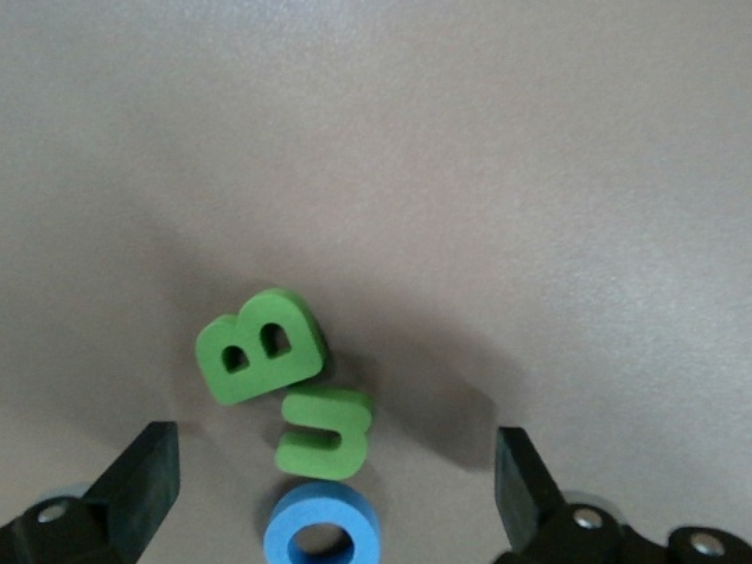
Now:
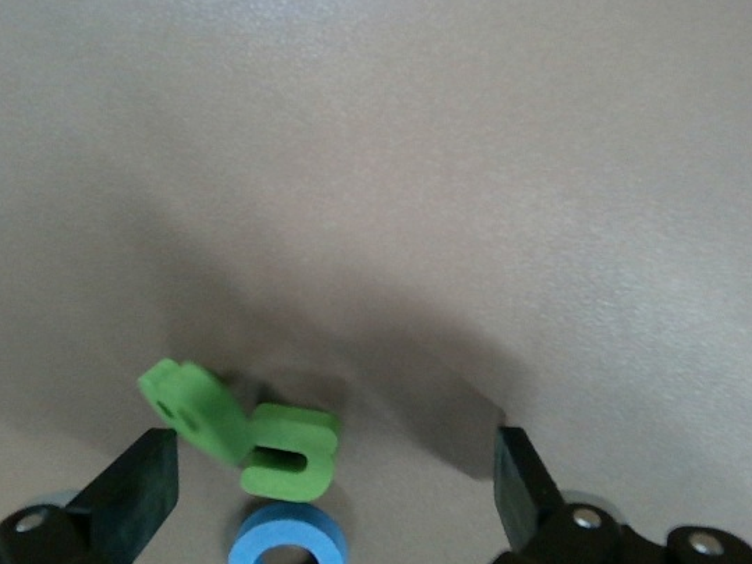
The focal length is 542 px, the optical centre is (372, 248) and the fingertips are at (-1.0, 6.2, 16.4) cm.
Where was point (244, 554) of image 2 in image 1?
[279, 534]
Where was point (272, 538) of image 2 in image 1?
[307, 516]
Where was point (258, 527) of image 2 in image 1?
[293, 505]
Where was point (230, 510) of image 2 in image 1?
[264, 489]
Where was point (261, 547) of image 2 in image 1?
[296, 526]
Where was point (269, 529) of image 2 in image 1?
[304, 508]
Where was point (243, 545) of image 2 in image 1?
[278, 524]
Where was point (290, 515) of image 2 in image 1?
[325, 494]
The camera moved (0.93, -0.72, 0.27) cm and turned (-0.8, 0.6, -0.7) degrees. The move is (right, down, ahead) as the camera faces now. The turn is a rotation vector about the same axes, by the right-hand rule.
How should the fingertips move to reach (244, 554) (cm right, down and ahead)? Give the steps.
Match in image 1: (279, 534)
Lens distortion: small
Corrected for the turn = (279, 534) rotated by (0.8, -0.6, 0.7) degrees = (270, 524)
Shift in y = 524 - 554 = -30 px
Pixels from centre = 524 - 248 = 276 px
Depth = (focal length * move down - pixels from centre * move ahead) / shift = (542 * (-0.72) - 276 * 0.27) / (-30) = (-390.24 - 74.52) / (-30) = -464.76 / (-30) = 15.5 cm
Right of the camera: about -3.7 cm
Down from the camera: about 8.9 cm
Offset = (right, down, depth) - fingertips = (-3.7, 8.9, 15.5) - (-1.0, 6.2, 16.4) = (-2.7, 2.7, -0.9) cm
Between the fingers? no
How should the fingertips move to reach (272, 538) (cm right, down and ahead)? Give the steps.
Match in image 1: (307, 516)
Lens distortion: small
Corrected for the turn = (307, 516) rotated by (0.8, -0.6, 0.7) degrees = (298, 506)
Shift in y = 506 - 538 = -32 px
Pixels from centre = 506 - 248 = 258 px
Depth = (focal length * move down - pixels from centre * move ahead) / shift = (542 * (-0.72) - 258 * 0.27) / (-32) = (-390.24 - 69.66) / (-32) = -459.9 / (-32) = 14.4 cm
Right of the camera = (x - centre x) * depth / focal length = (272 - 372) * 14.4 / 542 = -2.7 cm
Down from the camera = (y - centre y) * depth / focal length = (538 - 248) * 14.4 / 542 = 7.7 cm
Offset = (right, down, depth) - fingertips = (-2.7, 7.7, 14.4) - (-1.0, 6.2, 16.4) = (-1.7, 1.5, -2.0) cm
Between the fingers? maybe
